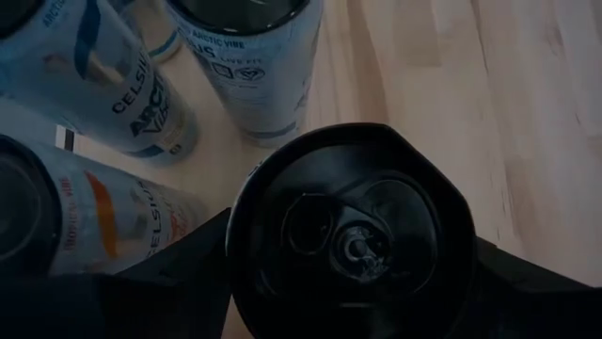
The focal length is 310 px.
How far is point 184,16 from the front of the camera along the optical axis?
91mm

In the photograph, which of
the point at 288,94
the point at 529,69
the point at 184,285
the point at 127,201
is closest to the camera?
the point at 184,285

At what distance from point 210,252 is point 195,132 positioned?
0.591ft

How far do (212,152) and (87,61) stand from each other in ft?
0.432

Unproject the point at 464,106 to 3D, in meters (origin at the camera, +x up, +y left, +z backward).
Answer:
(0.067, -0.164, -0.308)

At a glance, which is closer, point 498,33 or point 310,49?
point 310,49

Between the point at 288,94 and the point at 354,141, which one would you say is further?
the point at 288,94

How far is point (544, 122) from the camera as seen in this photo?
1.013 feet

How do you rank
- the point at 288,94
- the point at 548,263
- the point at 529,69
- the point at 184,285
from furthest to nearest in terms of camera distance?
1. the point at 529,69
2. the point at 548,263
3. the point at 288,94
4. the point at 184,285

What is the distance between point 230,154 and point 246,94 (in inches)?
4.48

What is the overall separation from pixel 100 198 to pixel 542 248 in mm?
351

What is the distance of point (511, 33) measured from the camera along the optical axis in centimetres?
32.7

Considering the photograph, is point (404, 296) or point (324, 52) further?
point (324, 52)

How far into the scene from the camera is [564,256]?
0.284 meters

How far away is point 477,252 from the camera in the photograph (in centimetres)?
7.3

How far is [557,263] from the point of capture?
28.2 centimetres

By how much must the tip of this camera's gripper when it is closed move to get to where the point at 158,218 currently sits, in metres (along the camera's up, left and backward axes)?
(-0.001, 0.073, -0.022)

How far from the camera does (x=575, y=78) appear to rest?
0.320 meters

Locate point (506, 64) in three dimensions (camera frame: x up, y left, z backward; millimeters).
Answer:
(114, -216, -320)

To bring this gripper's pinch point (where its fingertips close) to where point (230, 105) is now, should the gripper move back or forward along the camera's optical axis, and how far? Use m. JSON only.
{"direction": "forward", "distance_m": 0.046}

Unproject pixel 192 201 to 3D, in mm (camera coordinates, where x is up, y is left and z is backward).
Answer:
(-19, 75, -206)

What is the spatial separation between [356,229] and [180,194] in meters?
0.149

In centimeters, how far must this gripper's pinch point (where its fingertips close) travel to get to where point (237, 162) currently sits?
14.5

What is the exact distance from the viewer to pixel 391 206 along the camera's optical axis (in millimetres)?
71

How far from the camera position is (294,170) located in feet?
0.232

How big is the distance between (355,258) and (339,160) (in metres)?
0.023

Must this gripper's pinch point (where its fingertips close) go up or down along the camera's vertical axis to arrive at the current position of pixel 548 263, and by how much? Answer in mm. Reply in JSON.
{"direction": "down", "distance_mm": 66}
